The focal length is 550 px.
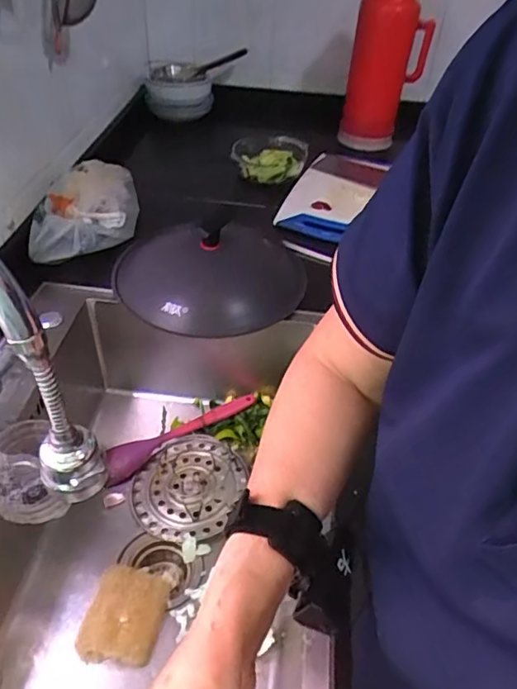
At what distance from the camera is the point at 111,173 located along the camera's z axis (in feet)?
2.978

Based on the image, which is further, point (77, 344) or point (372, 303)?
point (77, 344)

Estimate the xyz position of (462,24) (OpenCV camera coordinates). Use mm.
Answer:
(445, -700, 1198)

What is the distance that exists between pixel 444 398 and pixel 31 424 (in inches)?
19.07

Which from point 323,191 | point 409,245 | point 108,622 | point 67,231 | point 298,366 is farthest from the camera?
point 323,191

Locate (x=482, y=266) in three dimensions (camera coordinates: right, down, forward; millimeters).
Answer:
(102, -36, 249)

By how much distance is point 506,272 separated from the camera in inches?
9.39

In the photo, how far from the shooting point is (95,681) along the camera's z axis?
0.624m

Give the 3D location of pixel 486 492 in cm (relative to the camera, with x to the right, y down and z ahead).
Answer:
(9.9, 6.4, 23.8)

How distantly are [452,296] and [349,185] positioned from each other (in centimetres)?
84.3

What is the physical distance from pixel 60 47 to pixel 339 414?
0.781 metres

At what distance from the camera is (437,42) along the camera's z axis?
117.8 centimetres

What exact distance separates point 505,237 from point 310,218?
762 millimetres

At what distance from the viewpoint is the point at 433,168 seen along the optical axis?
0.860ft

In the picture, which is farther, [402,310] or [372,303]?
[372,303]

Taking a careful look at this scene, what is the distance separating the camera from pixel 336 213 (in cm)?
101.9

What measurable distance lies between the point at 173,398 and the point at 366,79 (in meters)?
0.749

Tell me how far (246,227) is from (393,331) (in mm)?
620

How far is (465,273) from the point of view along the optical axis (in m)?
0.258

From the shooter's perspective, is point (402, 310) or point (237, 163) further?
point (237, 163)

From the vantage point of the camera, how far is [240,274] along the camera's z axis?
838 mm

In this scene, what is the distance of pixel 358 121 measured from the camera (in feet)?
3.782

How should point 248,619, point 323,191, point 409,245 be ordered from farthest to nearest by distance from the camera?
point 323,191 > point 248,619 > point 409,245
